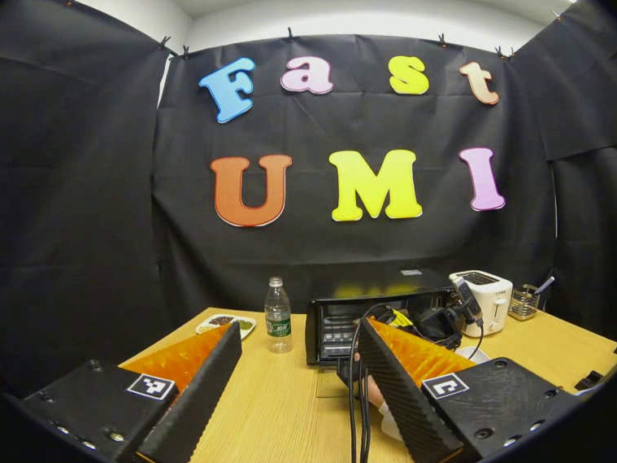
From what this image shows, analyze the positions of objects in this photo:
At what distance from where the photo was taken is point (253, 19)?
95.6cm

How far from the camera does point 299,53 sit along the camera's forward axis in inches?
35.66

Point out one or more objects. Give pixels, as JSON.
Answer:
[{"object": "table", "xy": [274, 418]}]

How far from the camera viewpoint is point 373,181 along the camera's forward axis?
88.7 centimetres

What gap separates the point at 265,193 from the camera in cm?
90.4

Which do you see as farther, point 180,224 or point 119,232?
point 180,224

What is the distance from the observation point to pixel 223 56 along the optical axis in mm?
902

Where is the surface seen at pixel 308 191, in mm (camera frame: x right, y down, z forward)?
(0, -158, 897)

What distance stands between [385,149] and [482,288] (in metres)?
0.652

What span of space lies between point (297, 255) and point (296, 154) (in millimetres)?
414

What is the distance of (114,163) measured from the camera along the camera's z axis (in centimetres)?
66.3

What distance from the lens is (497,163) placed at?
0.804 metres

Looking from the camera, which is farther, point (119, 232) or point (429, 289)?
point (119, 232)

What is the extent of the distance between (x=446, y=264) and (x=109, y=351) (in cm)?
122.7

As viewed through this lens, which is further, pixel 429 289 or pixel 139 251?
pixel 139 251

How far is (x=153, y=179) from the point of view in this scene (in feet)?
2.798

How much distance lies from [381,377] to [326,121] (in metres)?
0.974

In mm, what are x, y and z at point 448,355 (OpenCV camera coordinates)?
(63, 65, 93)
